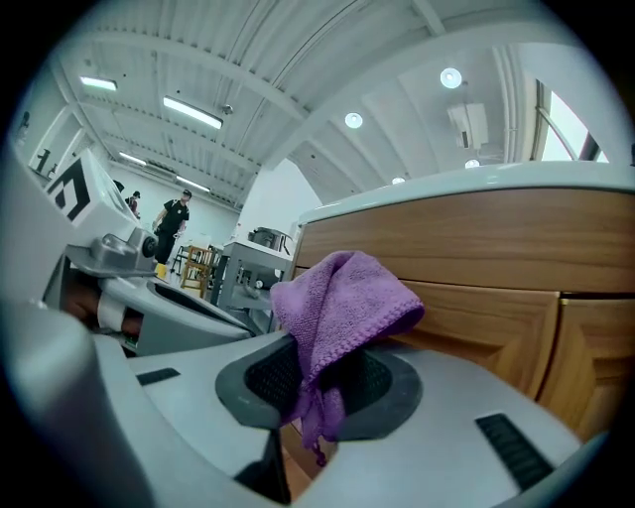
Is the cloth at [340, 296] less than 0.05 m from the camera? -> nope
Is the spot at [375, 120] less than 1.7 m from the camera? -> nope
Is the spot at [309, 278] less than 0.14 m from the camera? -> yep
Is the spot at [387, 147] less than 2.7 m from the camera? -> nope
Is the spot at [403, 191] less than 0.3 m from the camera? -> yep
